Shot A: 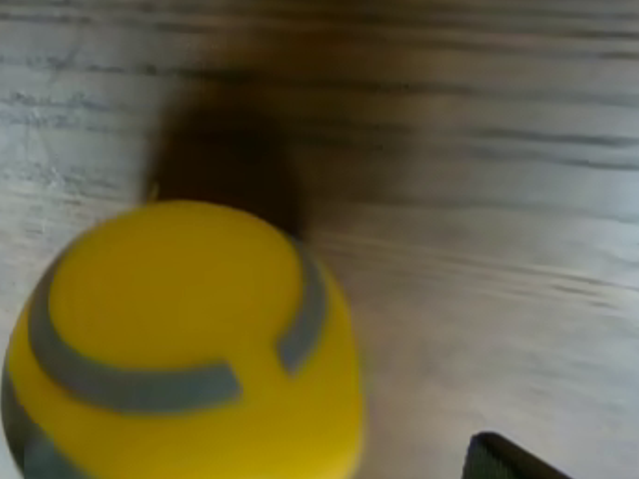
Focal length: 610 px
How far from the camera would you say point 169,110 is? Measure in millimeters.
I'd estimate 96 millimeters.
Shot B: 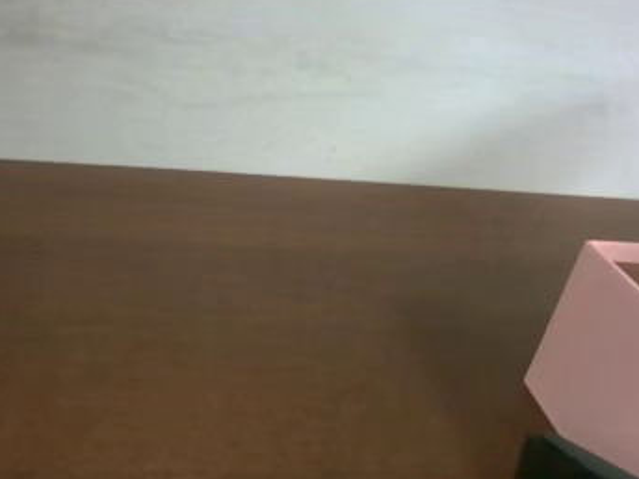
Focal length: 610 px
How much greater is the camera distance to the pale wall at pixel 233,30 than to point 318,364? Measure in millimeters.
Depth difference is 173 millimeters.
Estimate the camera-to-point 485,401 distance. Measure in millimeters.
Estimated at 376 millimeters.
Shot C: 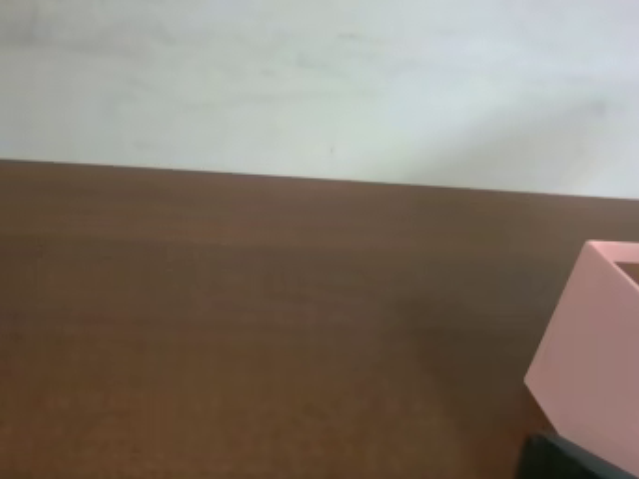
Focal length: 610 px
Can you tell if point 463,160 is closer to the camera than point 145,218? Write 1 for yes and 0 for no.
0
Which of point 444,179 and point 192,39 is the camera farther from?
Point 444,179 is further.
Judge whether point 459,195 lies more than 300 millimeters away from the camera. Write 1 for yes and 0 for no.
1
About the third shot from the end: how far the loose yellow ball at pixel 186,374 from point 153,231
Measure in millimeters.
22 millimeters or so.
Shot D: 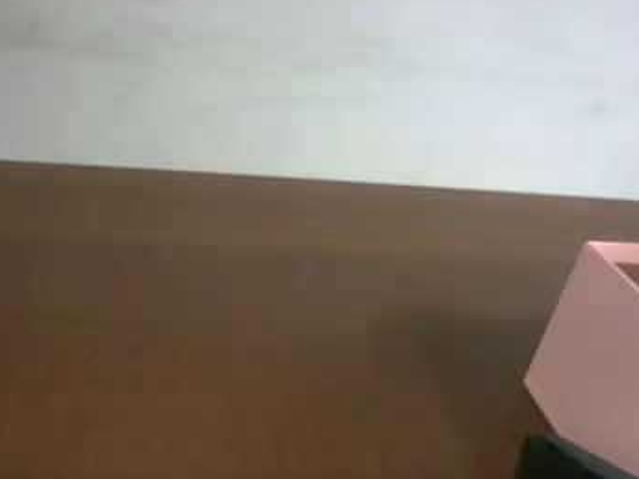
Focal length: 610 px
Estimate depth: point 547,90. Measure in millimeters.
634 millimeters, roughly.
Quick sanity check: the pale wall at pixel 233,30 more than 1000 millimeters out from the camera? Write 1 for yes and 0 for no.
0
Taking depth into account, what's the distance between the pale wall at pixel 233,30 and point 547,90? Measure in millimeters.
Around 316 millimeters.
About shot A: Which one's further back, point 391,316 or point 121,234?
Point 391,316 is deeper.
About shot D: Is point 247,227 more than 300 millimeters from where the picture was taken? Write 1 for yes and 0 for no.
1
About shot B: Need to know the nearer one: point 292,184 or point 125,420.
Point 125,420.
